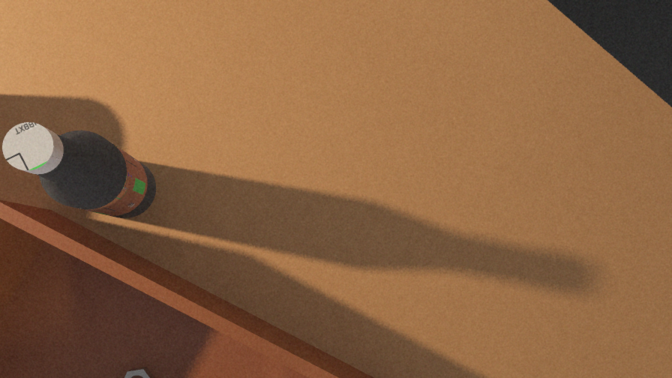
Measured from the camera, the bottle at pixel (82, 169) is 414 mm away.
The range from the camera to pixel (57, 175) is 391 mm.
The 3D distance between the bottle at pixel (82, 169) and pixel (64, 151) comes to 35 mm.
Comparing pixel (64, 151) with pixel (191, 322), the nearer to the camera is pixel (64, 151).
From where the picture was taken, pixel (106, 318) is about 569 mm away.
The range from the camera to pixel (101, 285) is 572 mm.
Taking depth into account, pixel (57, 175) and pixel (191, 322) are 237 mm apart.
